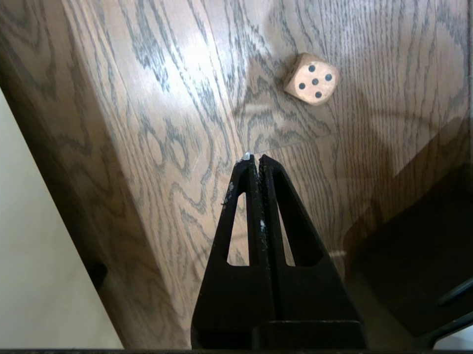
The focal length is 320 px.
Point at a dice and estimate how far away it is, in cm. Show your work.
Location: (311, 80)
Edges: (292, 69), (333, 90)
Span in pixels = √((333 − 292)² + (90 − 69)²) = 46 px
Actual span ≈ 5.3 cm
Distance from the camera = focal length × actual span ÷ span in pixels = 320 × 5.3 ÷ 46 = 36.9 cm
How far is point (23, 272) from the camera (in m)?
0.30
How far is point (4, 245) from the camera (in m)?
0.28
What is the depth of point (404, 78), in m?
0.40
